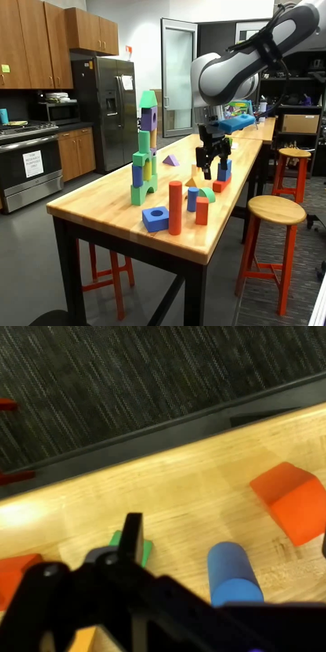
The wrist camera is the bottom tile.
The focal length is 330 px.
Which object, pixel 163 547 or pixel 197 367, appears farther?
pixel 197 367

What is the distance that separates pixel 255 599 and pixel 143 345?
1.095m

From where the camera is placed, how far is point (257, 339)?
44.02 inches

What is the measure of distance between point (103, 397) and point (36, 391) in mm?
248

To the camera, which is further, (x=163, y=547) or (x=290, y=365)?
(x=290, y=365)

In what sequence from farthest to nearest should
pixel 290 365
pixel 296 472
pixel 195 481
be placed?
pixel 290 365, pixel 195 481, pixel 296 472

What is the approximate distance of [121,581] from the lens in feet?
0.333

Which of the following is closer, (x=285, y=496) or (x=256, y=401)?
(x=285, y=496)

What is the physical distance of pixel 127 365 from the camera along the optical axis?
1173 millimetres

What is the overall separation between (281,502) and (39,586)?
0.548 ft

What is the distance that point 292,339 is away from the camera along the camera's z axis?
3.643 ft

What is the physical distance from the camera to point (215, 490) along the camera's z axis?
0.976 feet

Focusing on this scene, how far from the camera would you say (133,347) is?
1158mm

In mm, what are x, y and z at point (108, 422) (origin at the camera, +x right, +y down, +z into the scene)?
(-199, -245, 1224)

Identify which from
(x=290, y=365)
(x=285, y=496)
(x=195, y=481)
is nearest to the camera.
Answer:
(x=285, y=496)

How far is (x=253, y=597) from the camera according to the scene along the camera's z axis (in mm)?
230

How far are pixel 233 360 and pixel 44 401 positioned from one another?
69.7cm

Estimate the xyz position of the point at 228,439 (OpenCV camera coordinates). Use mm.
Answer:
(57, -44, 287)

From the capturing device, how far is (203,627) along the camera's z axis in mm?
77

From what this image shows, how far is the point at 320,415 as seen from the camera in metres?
0.275

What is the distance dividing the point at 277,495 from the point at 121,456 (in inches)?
41.62

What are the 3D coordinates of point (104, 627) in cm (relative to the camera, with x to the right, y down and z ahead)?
(-2.0, 4.7, 11.4)

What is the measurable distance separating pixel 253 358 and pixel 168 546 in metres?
1.012
